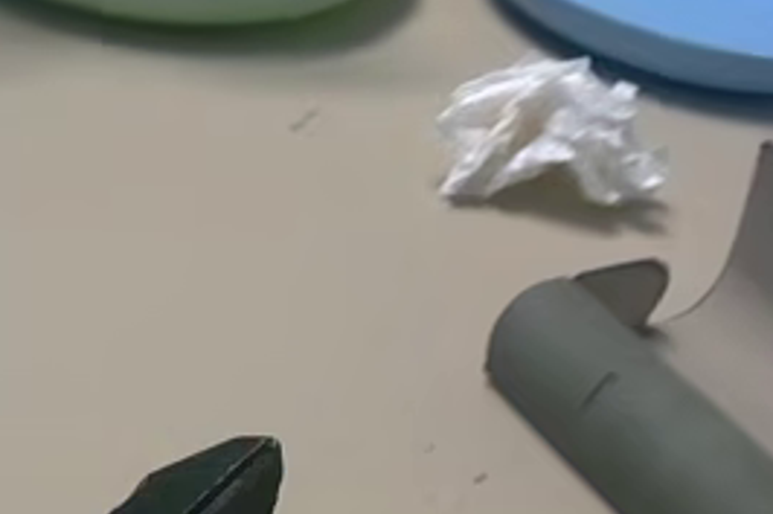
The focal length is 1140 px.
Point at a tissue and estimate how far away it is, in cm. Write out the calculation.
Pixel: (536, 117)
Endpoints: (440, 132), (634, 132)
Span in pixels = 634 - 440 = 194 px
Physical span: about 5.7 cm
Distance from the camera = focal length * physical span / span in pixels = 1140 * 5.7 / 194 = 33.5 cm
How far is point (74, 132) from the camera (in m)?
0.322
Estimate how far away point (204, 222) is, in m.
0.301
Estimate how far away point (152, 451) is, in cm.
23.5
